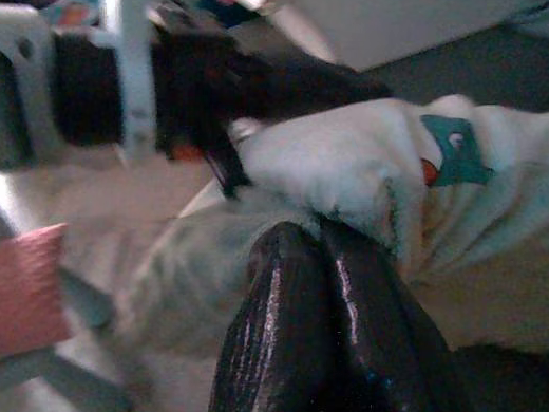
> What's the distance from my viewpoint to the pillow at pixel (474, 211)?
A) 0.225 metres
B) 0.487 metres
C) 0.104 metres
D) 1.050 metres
C
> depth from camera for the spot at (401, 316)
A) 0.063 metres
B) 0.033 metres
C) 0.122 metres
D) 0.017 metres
A
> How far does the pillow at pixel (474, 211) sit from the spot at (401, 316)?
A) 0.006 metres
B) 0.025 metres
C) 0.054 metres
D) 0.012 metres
C
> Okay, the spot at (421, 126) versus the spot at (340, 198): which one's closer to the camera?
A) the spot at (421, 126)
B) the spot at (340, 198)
B
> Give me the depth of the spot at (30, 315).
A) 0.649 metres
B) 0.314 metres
A
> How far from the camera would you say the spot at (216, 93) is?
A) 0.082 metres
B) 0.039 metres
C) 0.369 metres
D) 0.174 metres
D
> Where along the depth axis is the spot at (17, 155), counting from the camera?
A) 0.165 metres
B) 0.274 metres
A
